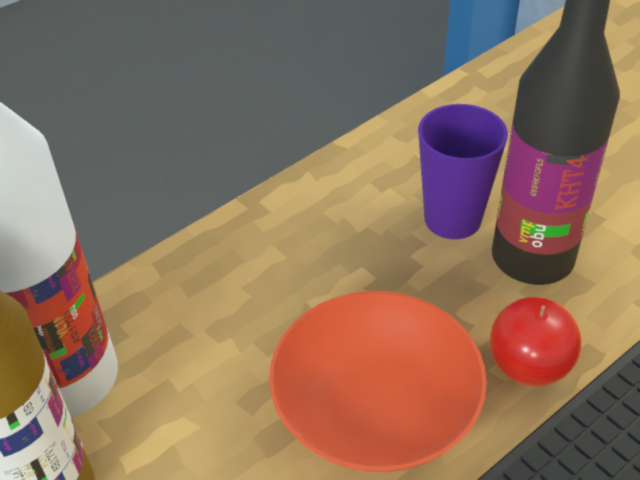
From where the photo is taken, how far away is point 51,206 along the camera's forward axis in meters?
0.578

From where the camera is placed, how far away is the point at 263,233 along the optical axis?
841 mm

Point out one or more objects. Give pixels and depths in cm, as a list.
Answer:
- cup (454, 177): 76.1 cm

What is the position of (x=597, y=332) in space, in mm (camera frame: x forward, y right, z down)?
(749, 234, 78)

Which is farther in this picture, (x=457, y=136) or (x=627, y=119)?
(x=627, y=119)

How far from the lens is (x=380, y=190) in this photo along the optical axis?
0.877m

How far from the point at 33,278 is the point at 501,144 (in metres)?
0.397

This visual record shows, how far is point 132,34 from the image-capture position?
103.19 inches

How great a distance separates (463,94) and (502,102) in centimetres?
4.4

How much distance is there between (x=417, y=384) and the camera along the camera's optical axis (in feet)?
2.338

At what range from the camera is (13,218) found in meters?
0.553

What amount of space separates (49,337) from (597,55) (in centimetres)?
44.2

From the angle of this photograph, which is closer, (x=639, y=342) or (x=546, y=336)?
(x=546, y=336)

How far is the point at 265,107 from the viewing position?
2.362 m

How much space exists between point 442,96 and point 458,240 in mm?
220

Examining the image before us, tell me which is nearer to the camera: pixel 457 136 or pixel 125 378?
pixel 125 378

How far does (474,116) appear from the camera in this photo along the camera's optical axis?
79.7cm

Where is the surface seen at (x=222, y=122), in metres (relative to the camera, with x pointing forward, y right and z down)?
(2.323, -0.255, -0.308)
